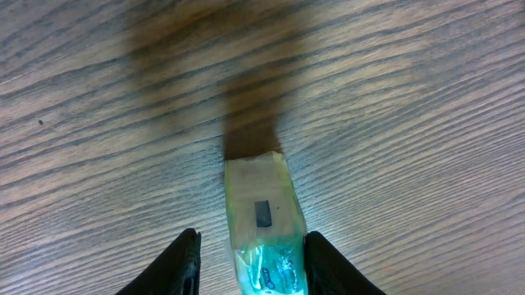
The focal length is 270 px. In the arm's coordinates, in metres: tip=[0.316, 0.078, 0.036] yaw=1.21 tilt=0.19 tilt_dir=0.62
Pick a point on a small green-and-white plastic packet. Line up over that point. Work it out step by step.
Small green-and-white plastic packet: pixel (267, 225)
Where the gripper would land: (259, 244)
Error right in the image ≈ 0.003 m
Error up in the image ≈ 0.006 m
Image right, in the arm's axes = (cos(yaw), sin(yaw)) = (cos(1.21), sin(1.21)) = (0.353, 0.936)
Image up, in the arm's axes = (-sin(yaw), cos(yaw)) = (-0.936, 0.353)
Move = error right · image right + error up · image up = 0.003 · (0.353, 0.936) + 0.006 · (-0.936, 0.353) = (-0.005, 0.005) m
Target = tip + move = (0.316, 0.078) + (-0.005, 0.005) = (0.311, 0.083) m
Length of the move = √((-0.005)² + 0.005²) = 0.007 m
Lined up before moving (within 0.02 m)? 0.007 < 0.02, so yes
